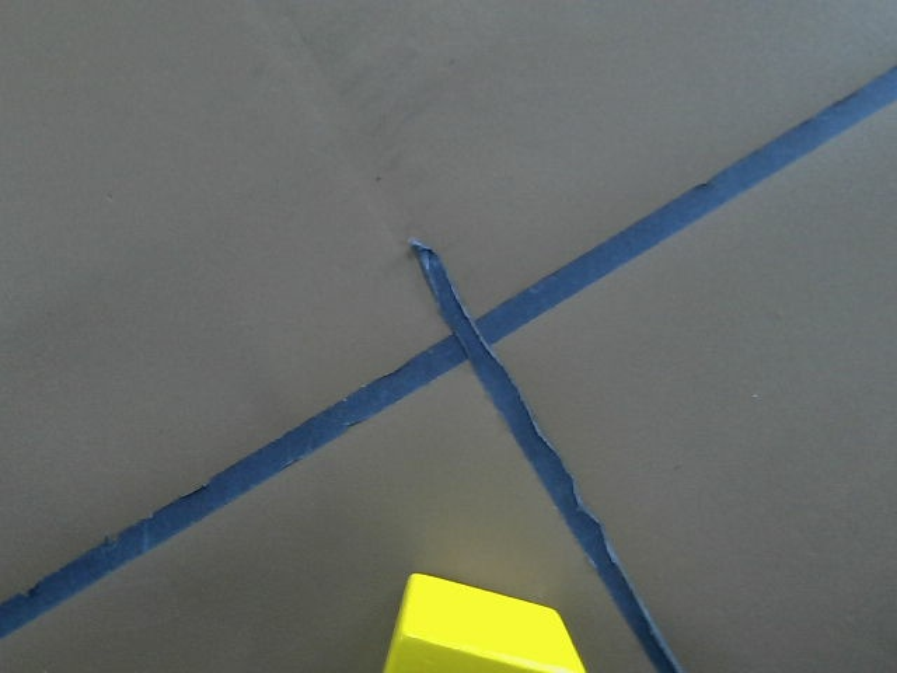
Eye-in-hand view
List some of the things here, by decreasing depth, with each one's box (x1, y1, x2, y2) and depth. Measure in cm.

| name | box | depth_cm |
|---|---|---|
| blue tape strip | [0, 69, 897, 638] | 22.2 |
| blue tape strip | [411, 240, 683, 673] | 21.5 |
| yellow block | [384, 573, 584, 673] | 16.8 |

